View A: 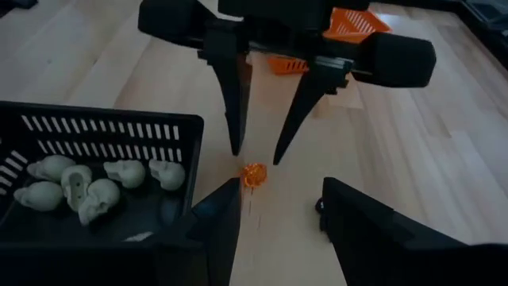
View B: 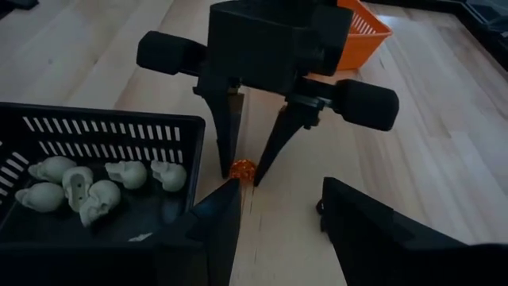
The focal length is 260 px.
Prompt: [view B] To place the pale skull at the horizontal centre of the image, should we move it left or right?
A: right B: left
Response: A: right

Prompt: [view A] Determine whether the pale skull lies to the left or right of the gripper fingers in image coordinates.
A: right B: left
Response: B: left

